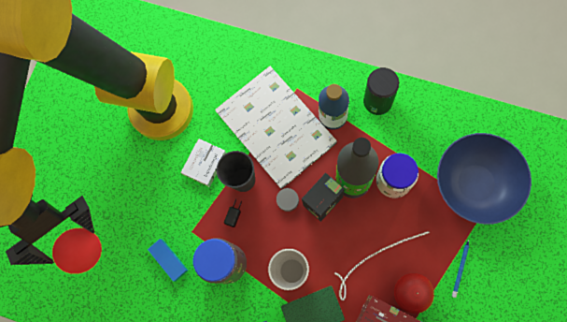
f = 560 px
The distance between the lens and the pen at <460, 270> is 3.7 feet.
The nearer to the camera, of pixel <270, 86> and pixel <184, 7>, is pixel <270, 86>.
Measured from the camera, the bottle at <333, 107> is 3.6 feet away.
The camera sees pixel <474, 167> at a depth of 3.9 feet.
